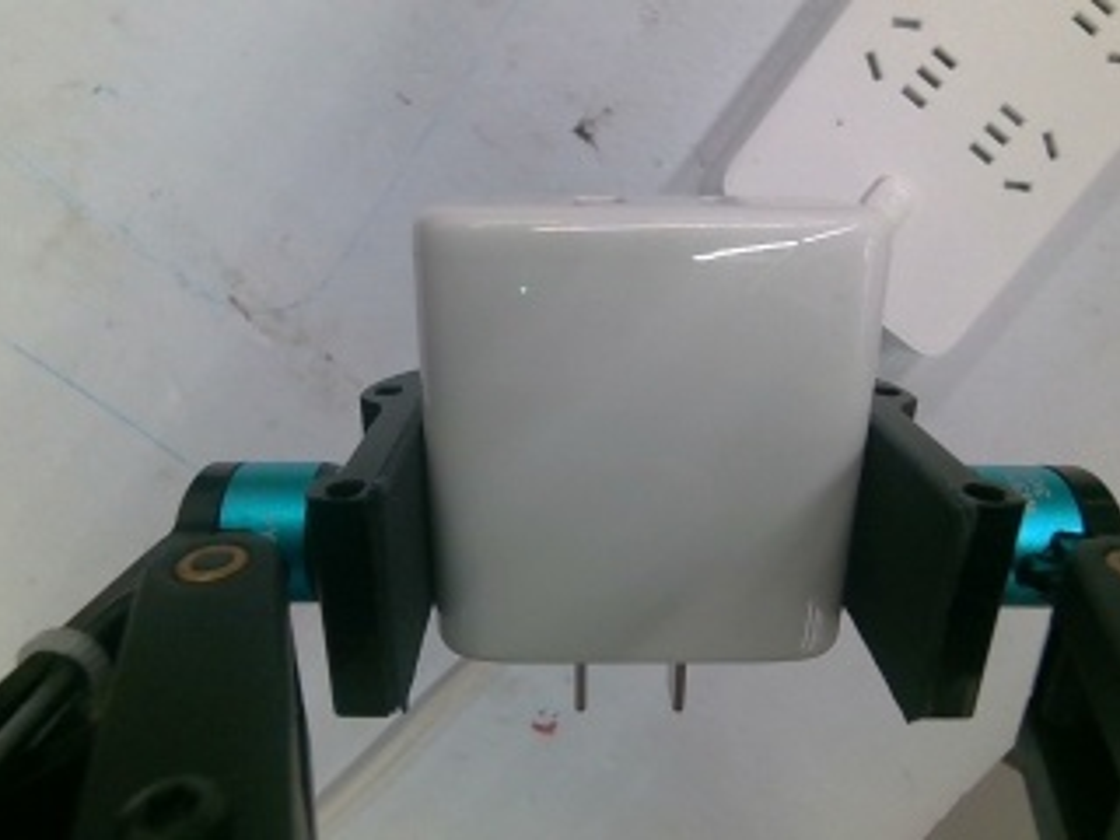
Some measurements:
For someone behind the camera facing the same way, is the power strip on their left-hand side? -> No
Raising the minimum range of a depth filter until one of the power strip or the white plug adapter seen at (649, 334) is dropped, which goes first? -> The white plug adapter
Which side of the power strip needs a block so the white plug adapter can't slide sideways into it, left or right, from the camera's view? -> Left
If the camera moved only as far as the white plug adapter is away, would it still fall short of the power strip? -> Yes
